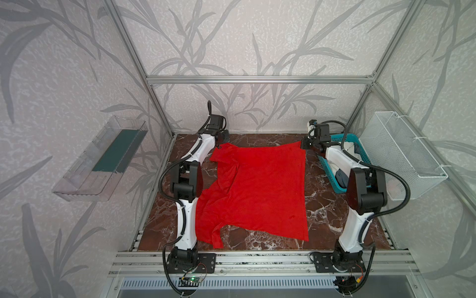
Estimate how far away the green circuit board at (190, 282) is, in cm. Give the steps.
Edge pixels: (178, 282), (201, 282)
Physical size: about 8.8 cm
Apparent size = 201 - 178 = 23 px
Focal length: about 180 px
Depth = focal length * physical size / apparent size = 180 * 8.8 / 23 = 68.9 cm
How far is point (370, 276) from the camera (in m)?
0.716
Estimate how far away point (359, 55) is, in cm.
89.9
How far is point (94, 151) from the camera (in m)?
0.669
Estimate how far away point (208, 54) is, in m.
0.895
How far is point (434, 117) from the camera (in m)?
0.683
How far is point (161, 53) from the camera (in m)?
0.881
